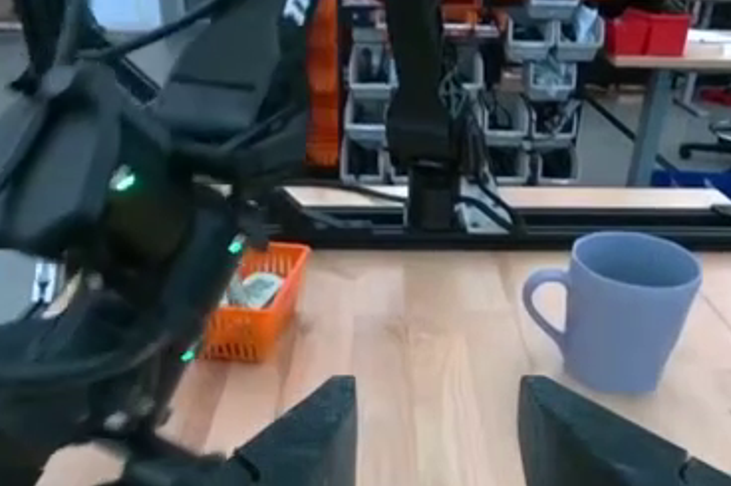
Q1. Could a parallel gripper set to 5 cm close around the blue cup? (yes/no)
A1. no

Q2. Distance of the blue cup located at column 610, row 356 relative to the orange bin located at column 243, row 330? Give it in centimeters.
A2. around 26.8 cm

